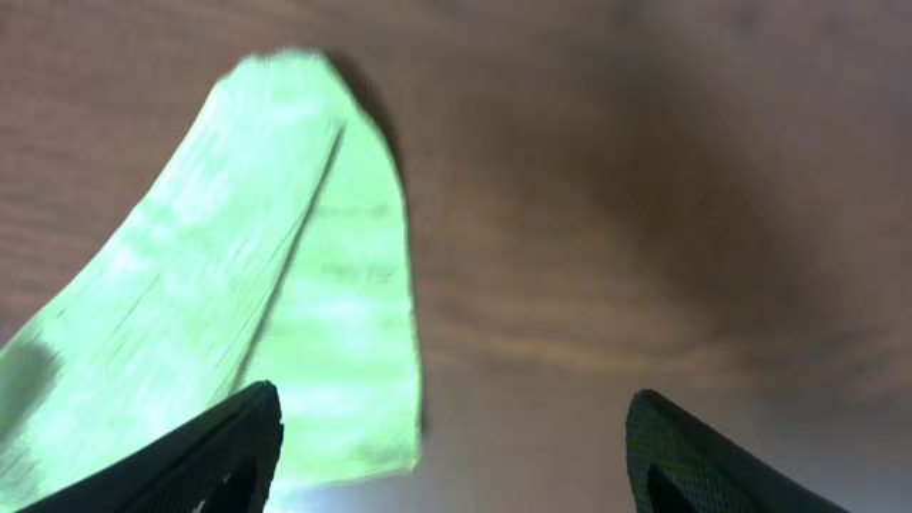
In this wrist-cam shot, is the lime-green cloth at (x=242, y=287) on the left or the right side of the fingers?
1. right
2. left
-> 2
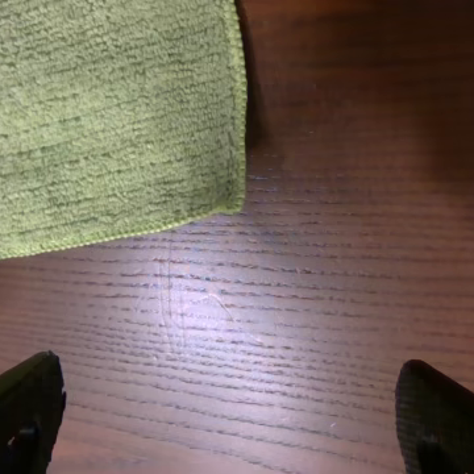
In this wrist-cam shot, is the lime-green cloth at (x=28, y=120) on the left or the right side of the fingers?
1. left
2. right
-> 1
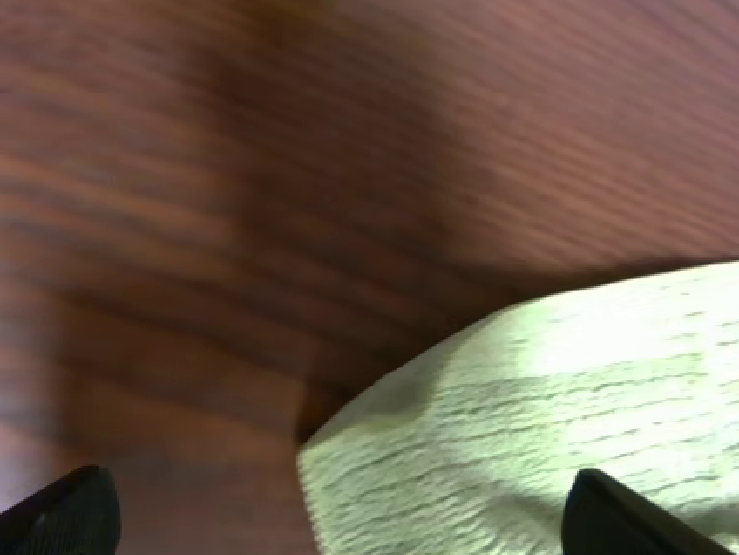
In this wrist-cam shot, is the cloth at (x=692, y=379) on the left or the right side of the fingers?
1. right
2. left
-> 1
